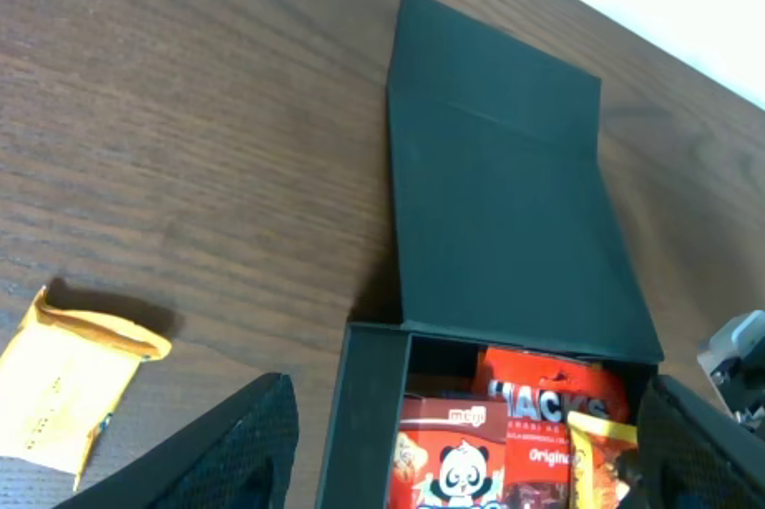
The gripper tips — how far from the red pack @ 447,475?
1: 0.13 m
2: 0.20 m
2
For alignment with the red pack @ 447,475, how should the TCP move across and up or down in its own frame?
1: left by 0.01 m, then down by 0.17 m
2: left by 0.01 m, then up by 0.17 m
1
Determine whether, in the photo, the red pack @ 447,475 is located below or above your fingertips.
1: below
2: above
1
